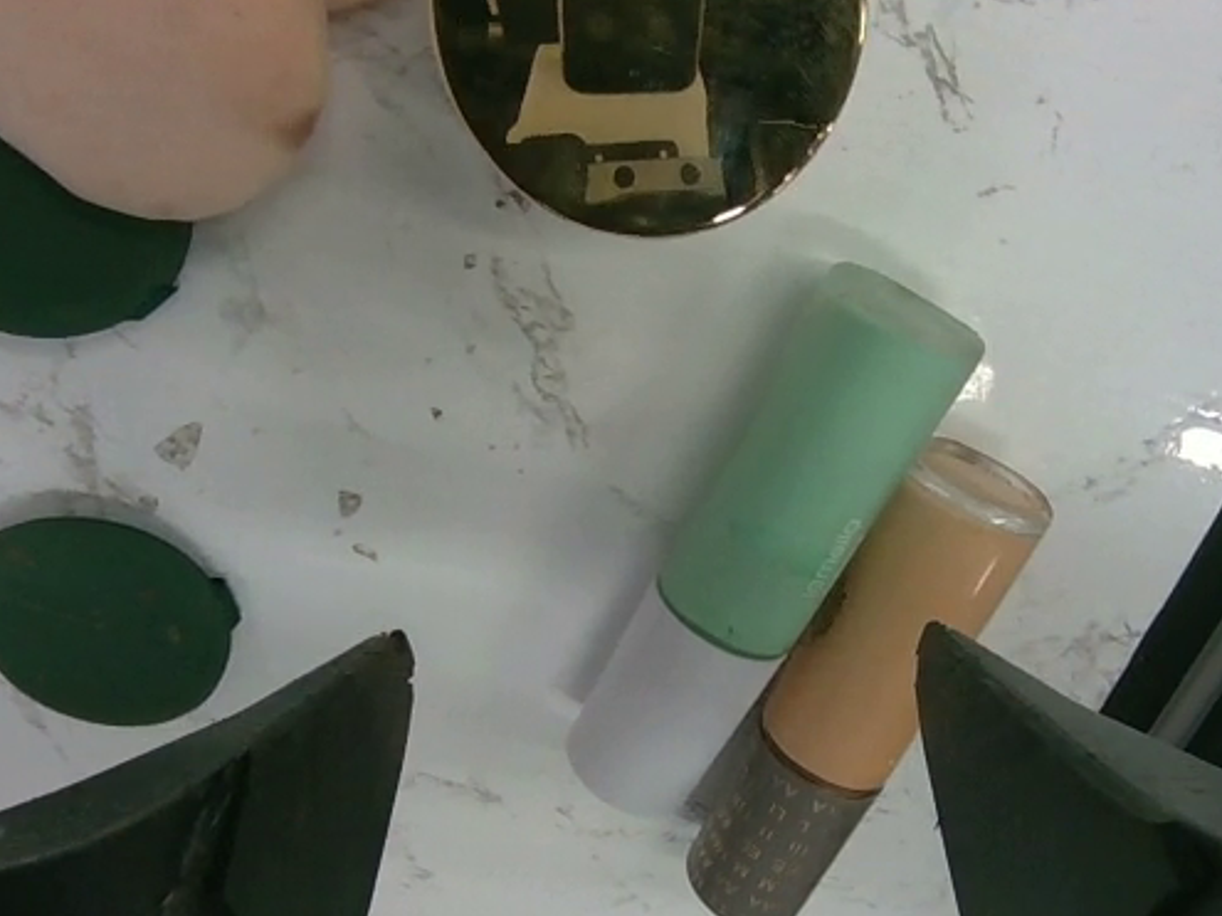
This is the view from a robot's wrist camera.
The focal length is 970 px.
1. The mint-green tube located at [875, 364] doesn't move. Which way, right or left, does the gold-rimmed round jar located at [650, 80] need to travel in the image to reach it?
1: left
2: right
2
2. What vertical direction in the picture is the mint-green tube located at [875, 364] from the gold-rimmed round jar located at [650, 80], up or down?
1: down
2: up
1
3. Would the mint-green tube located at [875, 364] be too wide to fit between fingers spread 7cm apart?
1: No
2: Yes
1
